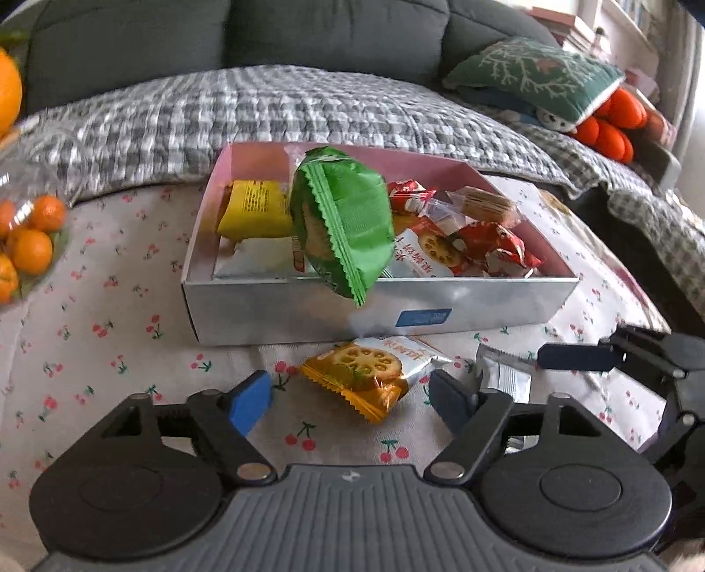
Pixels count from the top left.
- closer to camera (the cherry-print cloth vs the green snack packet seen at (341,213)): The green snack packet.
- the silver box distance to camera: 6.1 in.
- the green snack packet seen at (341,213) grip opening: 1.9 in.
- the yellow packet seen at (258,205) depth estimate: 9.2 in.
